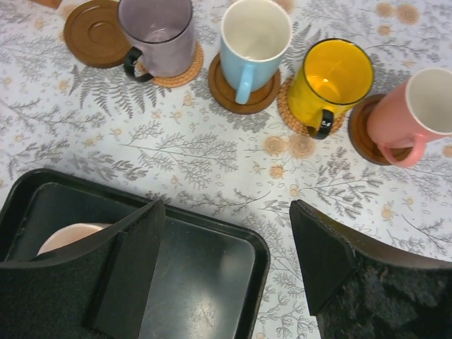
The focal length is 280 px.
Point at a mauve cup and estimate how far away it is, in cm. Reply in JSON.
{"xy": [156, 32], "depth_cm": 39.5}
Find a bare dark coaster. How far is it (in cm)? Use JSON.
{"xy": [95, 32], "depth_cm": 40.9}
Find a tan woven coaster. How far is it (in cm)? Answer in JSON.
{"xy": [186, 78], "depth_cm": 40.5}
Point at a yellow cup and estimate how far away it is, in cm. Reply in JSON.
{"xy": [332, 78], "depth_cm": 39.6}
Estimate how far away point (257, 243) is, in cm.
36.2
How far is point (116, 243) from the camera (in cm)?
9.1
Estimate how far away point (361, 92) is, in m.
0.338
